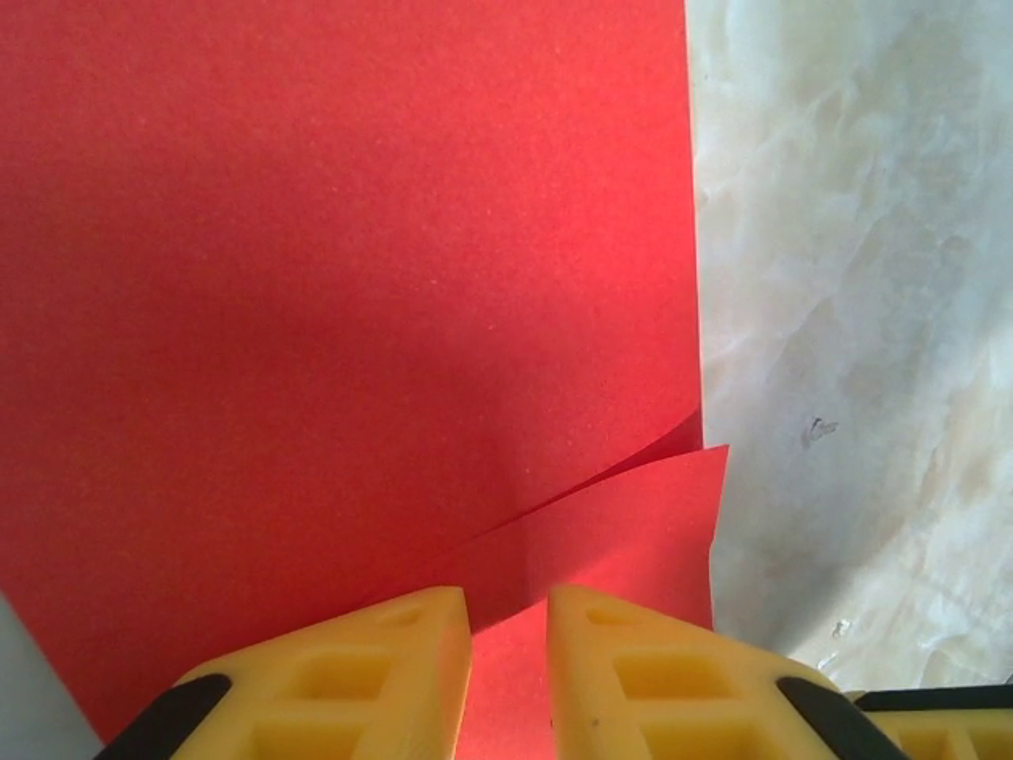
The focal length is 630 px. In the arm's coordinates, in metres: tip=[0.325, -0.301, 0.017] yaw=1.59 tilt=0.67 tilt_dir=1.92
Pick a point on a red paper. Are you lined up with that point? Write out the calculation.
Red paper: pixel (350, 277)
Spot straight below the gripper: (496, 608)
Error right in the image ≈ -0.020 m
Error up in the image ≈ 0.050 m
Image right, in the arm's axes = (cos(yaw), sin(yaw)) = (cos(1.59), sin(1.59)) = (-0.019, 1.000)
Image up, in the arm's axes = (-sin(yaw), cos(yaw)) = (-1.000, -0.019)
Move = error right · image right + error up · image up = -0.020 · (-0.019, 1.000) + 0.050 · (-1.000, -0.019) = (-0.050, -0.021) m
Goal = tip + move = (0.325, -0.301) + (-0.050, -0.021) = (0.275, -0.322) m
Distance to move = √((-0.050)² + (-0.021)²) = 0.054 m
Lined up (within 0.02 m)? 0.054 ≥ 0.02, so no
